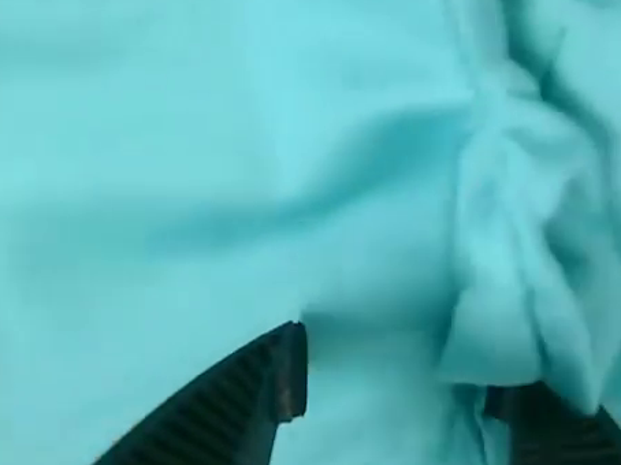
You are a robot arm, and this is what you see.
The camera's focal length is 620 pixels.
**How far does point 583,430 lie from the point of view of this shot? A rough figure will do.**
roughly 10 cm

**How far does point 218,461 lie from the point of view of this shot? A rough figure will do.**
roughly 9 cm

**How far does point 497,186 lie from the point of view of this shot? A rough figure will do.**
roughly 11 cm

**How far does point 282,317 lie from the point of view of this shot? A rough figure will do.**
roughly 13 cm

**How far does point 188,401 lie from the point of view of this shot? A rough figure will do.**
roughly 10 cm

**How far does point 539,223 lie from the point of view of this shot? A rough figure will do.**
roughly 11 cm

